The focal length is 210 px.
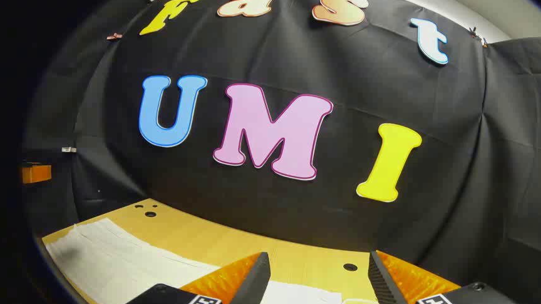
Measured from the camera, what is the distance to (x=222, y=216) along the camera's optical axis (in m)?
0.744

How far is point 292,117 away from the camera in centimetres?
61.1

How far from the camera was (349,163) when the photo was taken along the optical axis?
2.014 ft

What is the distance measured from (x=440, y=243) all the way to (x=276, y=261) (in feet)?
2.373

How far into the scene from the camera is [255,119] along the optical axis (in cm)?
62.8

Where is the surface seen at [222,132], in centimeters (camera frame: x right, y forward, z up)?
(-16.2, 65.8, 7.3)

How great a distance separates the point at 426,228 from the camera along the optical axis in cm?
60.0

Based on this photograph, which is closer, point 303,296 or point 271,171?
point 303,296

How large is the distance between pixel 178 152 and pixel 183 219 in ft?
1.049

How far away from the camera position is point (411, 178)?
58.8cm

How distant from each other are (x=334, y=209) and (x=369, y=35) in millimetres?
739

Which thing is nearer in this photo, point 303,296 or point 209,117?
point 303,296

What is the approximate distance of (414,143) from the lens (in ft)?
1.850

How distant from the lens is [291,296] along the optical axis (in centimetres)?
39.6

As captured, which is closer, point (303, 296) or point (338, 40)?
point (303, 296)

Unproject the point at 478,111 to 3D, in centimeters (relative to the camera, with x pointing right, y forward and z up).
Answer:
(84.7, 48.7, 23.7)

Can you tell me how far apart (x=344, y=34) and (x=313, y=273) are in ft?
3.027

